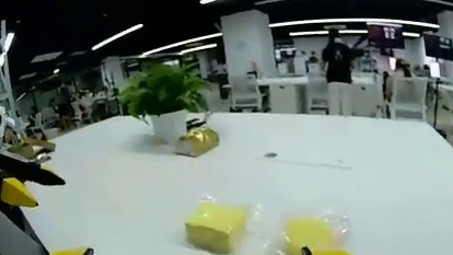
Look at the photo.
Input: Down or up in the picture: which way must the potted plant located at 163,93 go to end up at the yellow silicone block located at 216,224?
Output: down
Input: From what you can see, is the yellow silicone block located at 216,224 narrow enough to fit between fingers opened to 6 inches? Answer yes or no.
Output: Yes.
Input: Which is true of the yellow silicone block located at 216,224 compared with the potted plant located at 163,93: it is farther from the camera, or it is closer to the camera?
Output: closer
